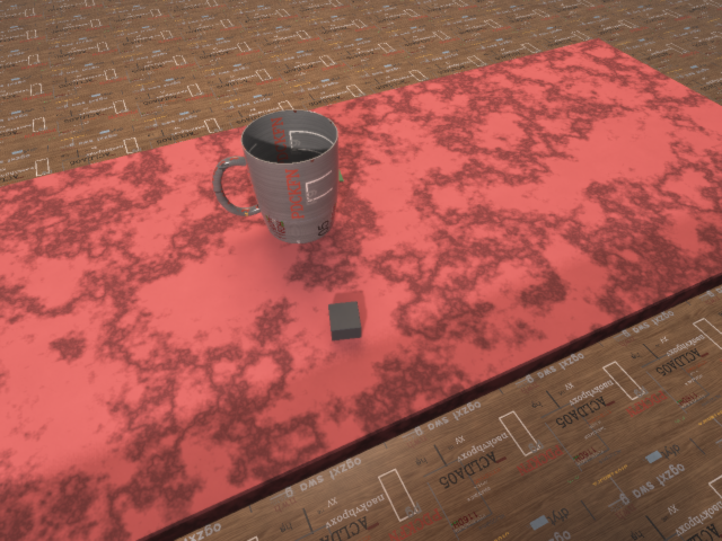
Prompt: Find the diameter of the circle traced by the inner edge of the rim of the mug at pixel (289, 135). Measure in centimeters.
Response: 9.7

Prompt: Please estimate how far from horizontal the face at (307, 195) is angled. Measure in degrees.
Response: 88

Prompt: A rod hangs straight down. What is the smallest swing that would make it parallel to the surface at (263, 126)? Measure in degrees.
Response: 0

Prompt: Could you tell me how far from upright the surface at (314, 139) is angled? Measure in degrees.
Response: 2

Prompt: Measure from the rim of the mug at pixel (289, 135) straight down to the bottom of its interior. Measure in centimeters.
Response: 11.1

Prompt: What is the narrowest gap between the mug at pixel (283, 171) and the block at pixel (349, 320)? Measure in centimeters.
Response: 10.3

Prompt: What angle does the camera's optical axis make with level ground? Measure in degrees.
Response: 48

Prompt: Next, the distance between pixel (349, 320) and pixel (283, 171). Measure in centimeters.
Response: 15.9

